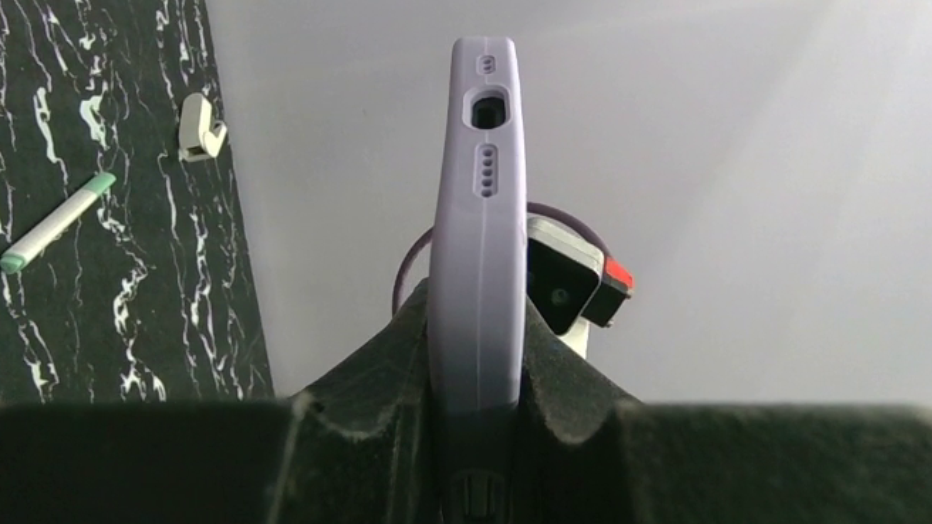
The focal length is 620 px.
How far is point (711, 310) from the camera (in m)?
0.719
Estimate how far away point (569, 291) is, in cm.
28.4
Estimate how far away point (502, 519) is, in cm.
9.8
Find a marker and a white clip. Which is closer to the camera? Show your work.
Marker: pixel (47, 230), depth ≈ 39.2 cm
White clip: pixel (202, 134), depth ≈ 59.1 cm
Compare the depths: 39.2 < 59.1
Closer to the camera: marker
